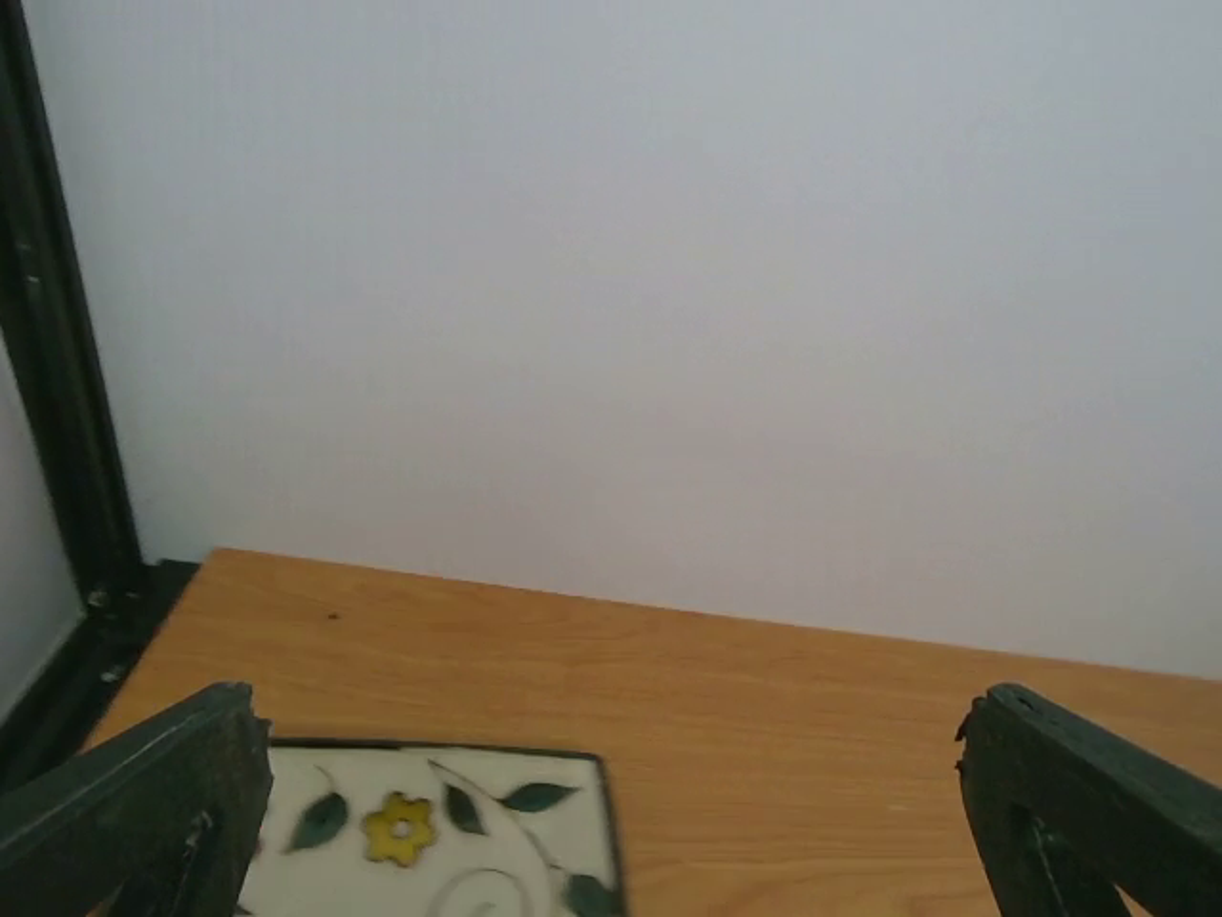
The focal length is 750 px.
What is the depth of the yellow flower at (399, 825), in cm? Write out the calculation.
True size ≈ 3.1 cm
Edge pixels: (399, 793), (399, 864)
Size in the image = 864 − 793 = 71 px
Depth = focal length × true size ÷ size in the image = 750 × 3.1 ÷ 71 = 32.7 cm
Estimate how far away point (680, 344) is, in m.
0.408
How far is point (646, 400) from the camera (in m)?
0.427
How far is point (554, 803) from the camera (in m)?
0.367
